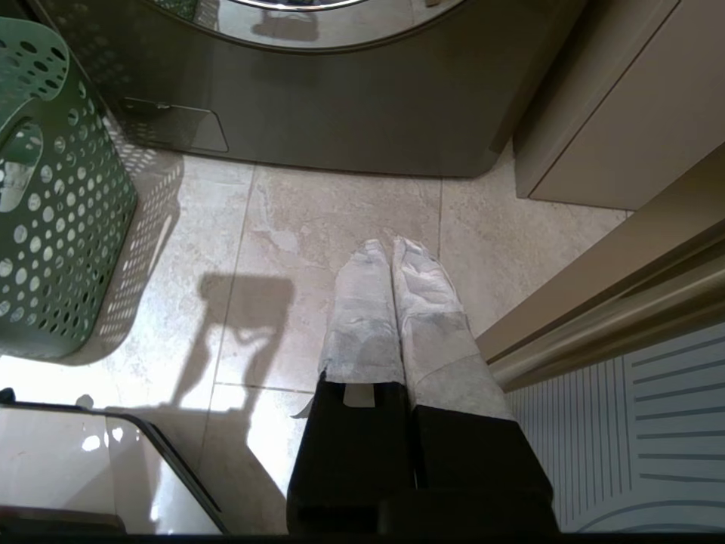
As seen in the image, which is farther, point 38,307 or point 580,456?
point 38,307

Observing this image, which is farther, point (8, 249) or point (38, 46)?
point (38, 46)

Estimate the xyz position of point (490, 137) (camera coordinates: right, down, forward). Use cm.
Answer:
(18.1, -19.4, 70.4)

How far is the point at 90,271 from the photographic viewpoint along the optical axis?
2.144 feet

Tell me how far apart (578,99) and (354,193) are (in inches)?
13.86

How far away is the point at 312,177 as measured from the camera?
812mm

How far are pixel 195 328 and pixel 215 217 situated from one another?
7.20 inches

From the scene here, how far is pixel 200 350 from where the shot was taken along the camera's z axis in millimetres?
709

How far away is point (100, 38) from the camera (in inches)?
23.14

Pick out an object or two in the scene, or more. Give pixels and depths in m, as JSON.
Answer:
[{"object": "beige cabinet", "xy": [655, 97], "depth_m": 0.576}]

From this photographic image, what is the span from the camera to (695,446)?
0.24 meters

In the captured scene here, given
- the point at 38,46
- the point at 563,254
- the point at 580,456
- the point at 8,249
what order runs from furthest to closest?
the point at 563,254, the point at 38,46, the point at 8,249, the point at 580,456

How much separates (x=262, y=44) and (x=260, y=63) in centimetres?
4.0

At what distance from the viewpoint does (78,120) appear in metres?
0.55

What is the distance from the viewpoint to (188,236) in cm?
76.7

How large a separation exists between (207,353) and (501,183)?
54.3 centimetres

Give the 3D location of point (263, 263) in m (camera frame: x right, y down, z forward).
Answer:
(-0.157, -0.015, 0.758)

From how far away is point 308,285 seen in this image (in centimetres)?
75.1
